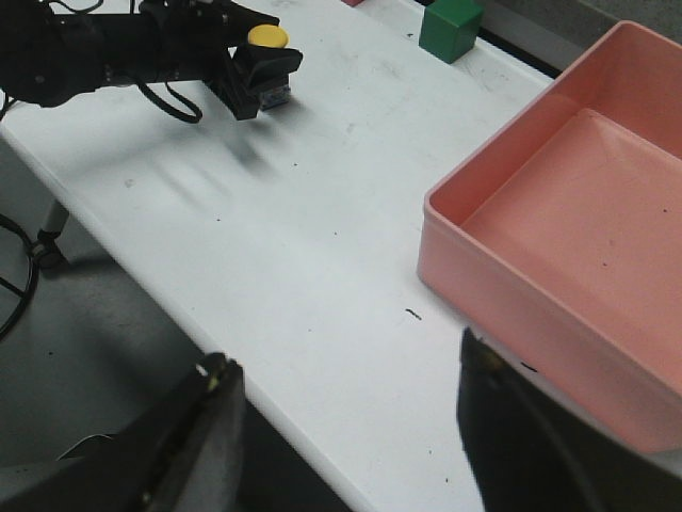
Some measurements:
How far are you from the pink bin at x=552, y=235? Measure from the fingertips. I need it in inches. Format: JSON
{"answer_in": 16.2}
